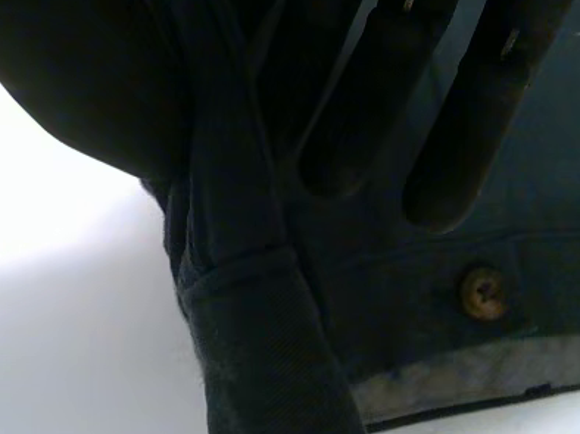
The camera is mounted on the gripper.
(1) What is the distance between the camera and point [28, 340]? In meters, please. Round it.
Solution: 0.21 m
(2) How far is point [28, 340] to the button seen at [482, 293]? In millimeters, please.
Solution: 168 mm
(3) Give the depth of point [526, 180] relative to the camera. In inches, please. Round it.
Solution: 9 in
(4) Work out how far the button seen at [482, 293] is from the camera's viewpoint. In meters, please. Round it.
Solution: 0.22 m
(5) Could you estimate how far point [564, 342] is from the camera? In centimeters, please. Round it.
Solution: 22 cm
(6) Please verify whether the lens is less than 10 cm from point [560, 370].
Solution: No
